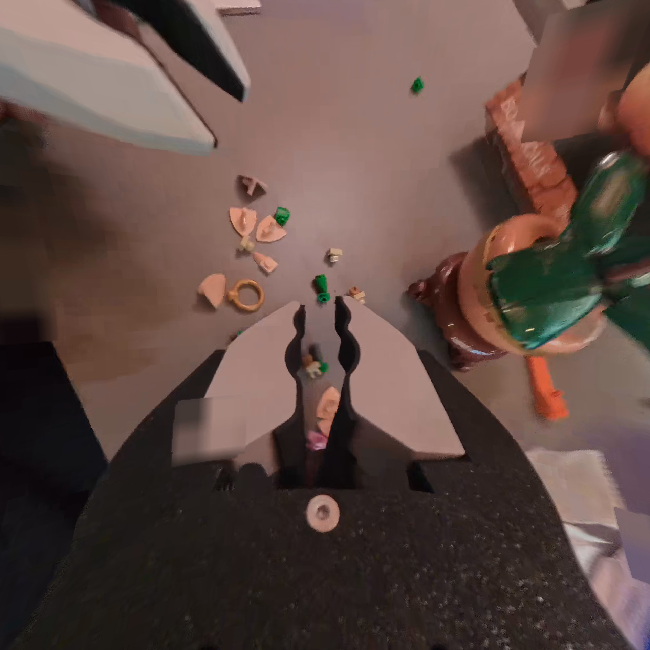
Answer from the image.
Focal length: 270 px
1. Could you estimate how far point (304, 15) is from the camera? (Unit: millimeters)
roughly 224 mm
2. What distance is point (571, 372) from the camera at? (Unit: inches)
roughly 9.5 in
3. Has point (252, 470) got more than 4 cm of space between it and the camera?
yes
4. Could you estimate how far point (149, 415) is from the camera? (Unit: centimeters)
roughly 7.1 cm
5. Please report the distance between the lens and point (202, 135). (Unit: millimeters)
roughly 80 mm
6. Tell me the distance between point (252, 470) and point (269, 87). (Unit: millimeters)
roughly 248 mm
